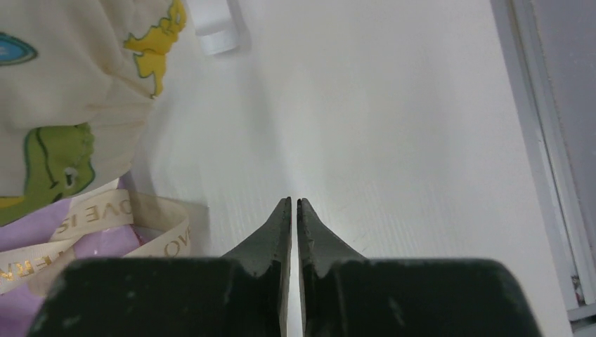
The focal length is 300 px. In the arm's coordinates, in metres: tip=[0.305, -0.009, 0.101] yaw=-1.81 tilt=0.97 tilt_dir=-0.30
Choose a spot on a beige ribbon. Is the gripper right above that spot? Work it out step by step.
Beige ribbon: at (31, 263)
Where the gripper would land: (284, 199)
Gap right in the image ≈ -0.162 m
Gap up in the image ≈ -0.038 m
Image right, in the arm's axes = (cos(yaw), sin(yaw)) = (cos(-1.81), sin(-1.81)) = (-0.237, -0.972)
Image up, in the arm's axes = (-sin(yaw), cos(yaw)) = (0.972, -0.237)
Move = gap right × image right + gap up × image up = -0.162 × (-0.237, -0.972) + (-0.038) × (0.972, -0.237) = (0.001, 0.166) m
New position = tip + move = (0.305, -0.009) + (0.001, 0.166) = (0.306, 0.157) m
Length of the move = √(0.001² + 0.166²) = 0.166 m
Lined up (within 0.02 m)? 0.166 ≥ 0.02, so no
